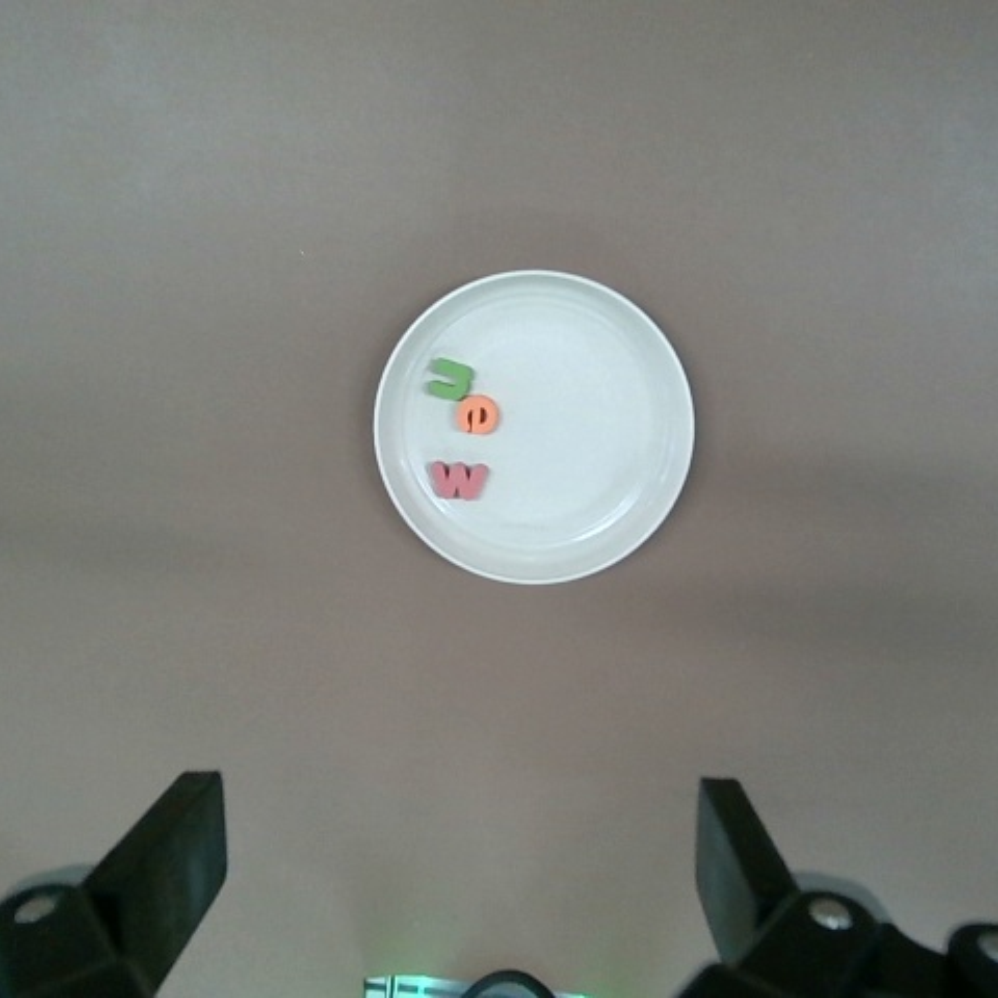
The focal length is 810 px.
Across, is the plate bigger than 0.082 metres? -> Yes.
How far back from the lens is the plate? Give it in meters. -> 0.523 metres.
